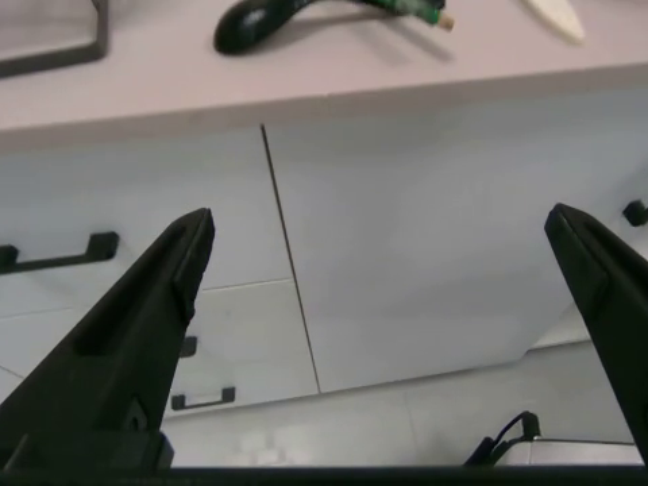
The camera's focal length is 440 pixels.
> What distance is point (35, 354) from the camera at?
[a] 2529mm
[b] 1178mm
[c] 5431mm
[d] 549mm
[d]
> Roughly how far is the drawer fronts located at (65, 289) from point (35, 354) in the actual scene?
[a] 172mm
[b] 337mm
[a]
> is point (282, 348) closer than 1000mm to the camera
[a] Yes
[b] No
[a]
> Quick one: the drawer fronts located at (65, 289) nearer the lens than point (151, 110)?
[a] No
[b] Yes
[a]
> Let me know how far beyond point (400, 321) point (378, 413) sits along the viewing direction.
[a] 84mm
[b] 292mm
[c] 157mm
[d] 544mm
[b]
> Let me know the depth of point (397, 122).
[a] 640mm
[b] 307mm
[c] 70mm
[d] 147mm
[b]
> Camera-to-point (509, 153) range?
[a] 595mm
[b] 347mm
[b]
